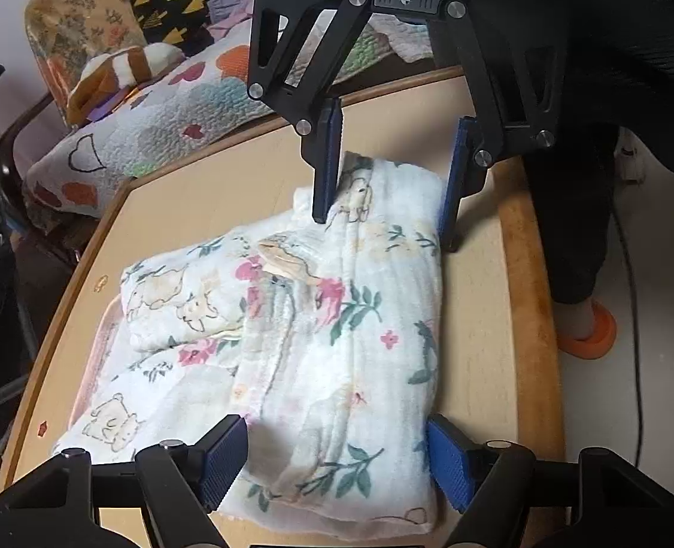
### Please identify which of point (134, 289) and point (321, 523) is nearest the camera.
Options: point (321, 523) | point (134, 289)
point (321, 523)

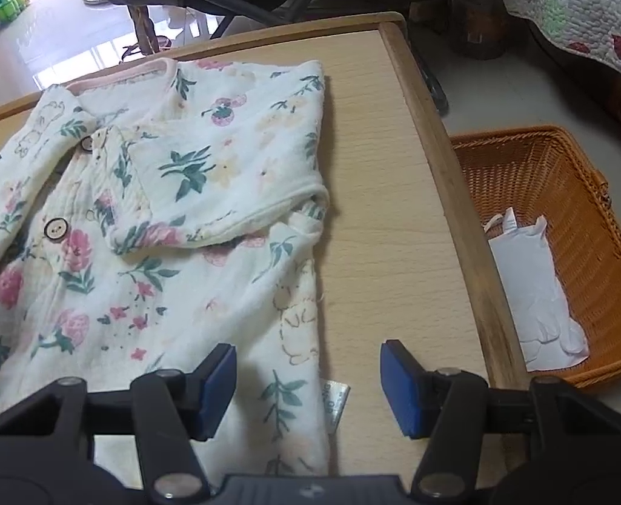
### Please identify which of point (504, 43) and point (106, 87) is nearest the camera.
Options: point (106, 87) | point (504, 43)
point (106, 87)

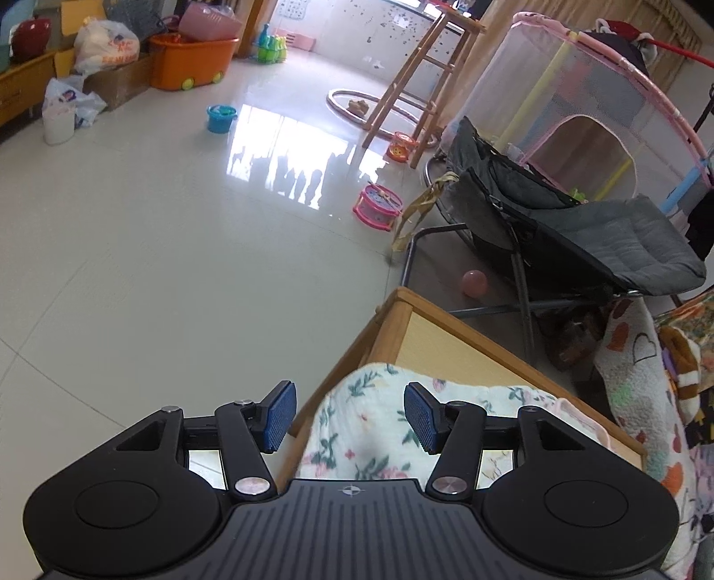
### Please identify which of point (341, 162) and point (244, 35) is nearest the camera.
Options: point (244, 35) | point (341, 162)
point (341, 162)

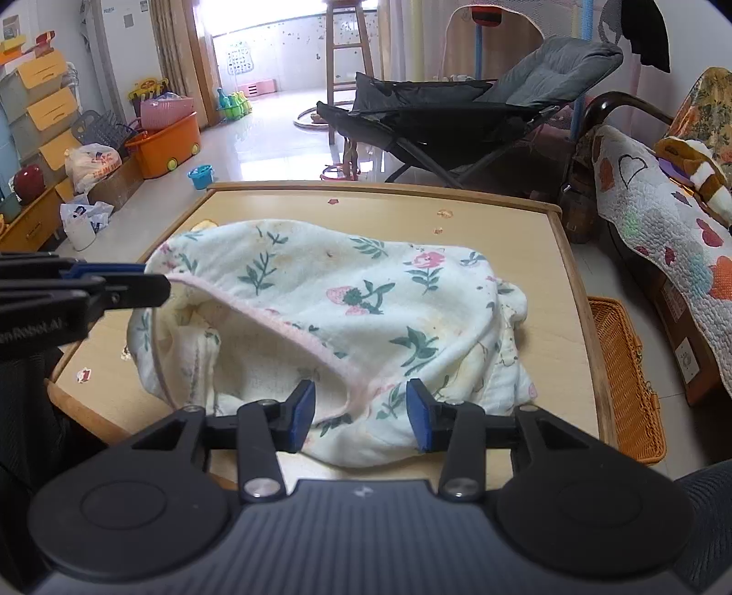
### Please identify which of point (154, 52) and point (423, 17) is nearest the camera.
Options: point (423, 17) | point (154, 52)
point (423, 17)

